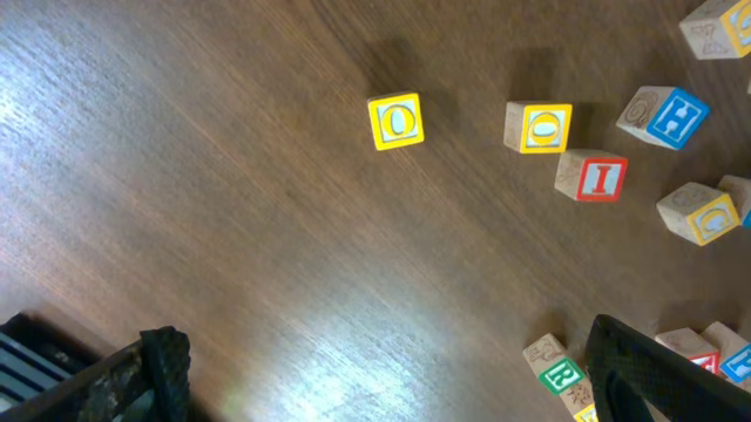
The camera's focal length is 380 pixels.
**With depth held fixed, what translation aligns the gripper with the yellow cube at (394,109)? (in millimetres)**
right: 12 millimetres and up: 27 millimetres

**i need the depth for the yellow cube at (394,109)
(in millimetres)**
230 millimetres

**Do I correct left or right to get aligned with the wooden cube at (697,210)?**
right

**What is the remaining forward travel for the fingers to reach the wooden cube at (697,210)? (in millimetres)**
167 millimetres

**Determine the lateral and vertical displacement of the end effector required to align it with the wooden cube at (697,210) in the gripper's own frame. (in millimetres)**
right: 225 millimetres and down: 42 millimetres

